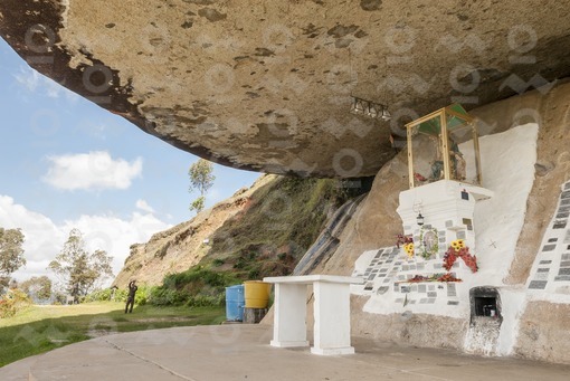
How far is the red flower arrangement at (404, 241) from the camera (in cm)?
710.2
